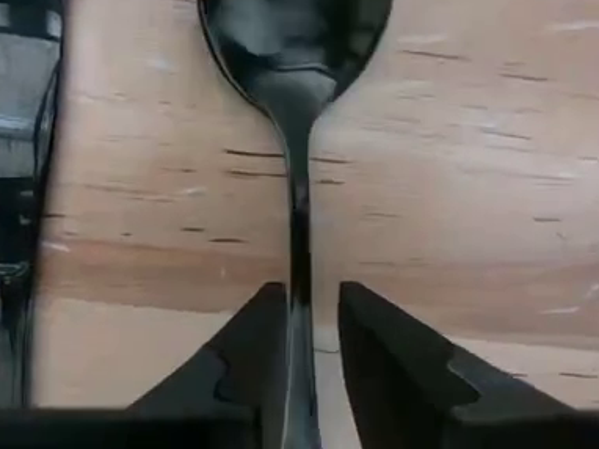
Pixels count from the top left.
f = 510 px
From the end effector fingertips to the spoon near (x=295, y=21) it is 0.06 m.
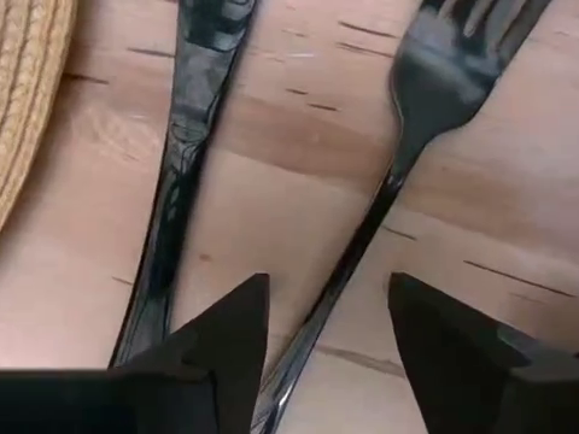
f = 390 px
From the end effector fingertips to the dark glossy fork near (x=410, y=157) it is 0.04 m.
